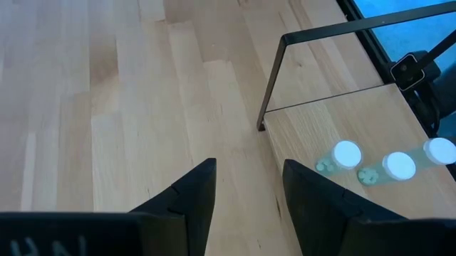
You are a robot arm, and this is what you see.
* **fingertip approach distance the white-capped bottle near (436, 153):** 10.7 centimetres
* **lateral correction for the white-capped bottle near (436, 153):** 19.3 centimetres right
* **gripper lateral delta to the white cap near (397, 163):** 15.1 centimetres right
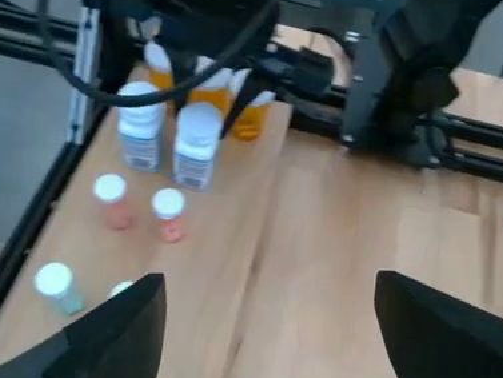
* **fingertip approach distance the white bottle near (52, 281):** 19.1 centimetres
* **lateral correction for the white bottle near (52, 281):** 14.8 centimetres left
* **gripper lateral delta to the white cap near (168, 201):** 6.6 centimetres left
